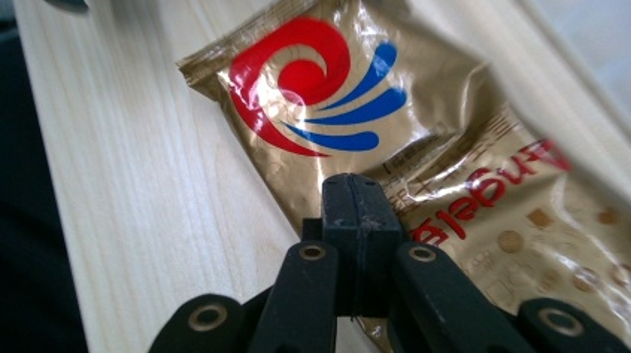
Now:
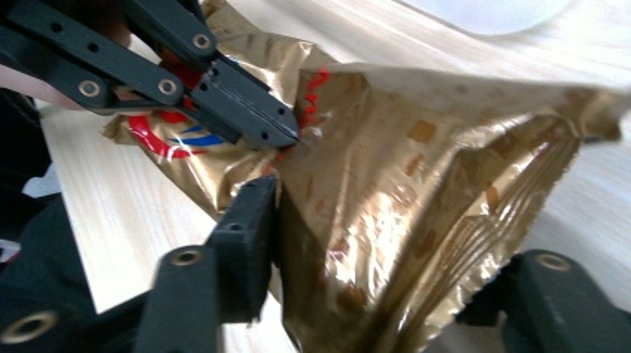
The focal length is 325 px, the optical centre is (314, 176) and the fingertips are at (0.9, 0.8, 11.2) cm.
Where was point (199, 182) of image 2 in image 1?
[312, 192]
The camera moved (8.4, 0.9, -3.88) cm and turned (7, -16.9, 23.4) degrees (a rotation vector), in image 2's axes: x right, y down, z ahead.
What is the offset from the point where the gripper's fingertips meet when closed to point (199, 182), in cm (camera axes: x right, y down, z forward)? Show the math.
Match in image 1: (312, 192)
Lens distortion: small
Corrected for the turn = (312, 192) rotated by (-7, 16.9, -23.4) degrees = (424, 212)
Shift in x = 424 - 199 = 225 px
Pixels from centre = 424 - 314 = 110 px
Depth = (focal length * move right - pixels from centre * move ahead) / shift = (325 * 8.4 - 110 * (-3.88)) / 225 = (2730 - (-426.8)) / 225 = 3156.8 / 225 = 14.0 cm
Right of the camera = (x - centre x) * depth / focal length = (199 - 314) * 14.0 / 325 = -5.0 cm
Down from the camera = (y - centre y) * depth / focal length = (182 - 176) * 14.0 / 325 = 0.3 cm
Offset = (right, down, depth) - fingertips = (-5.0, 0.3, 14.0) - (0.9, 0.8, 11.2) = (-5.9, -0.5, 2.8) cm
If I closed now, would that point be between the fingertips? no
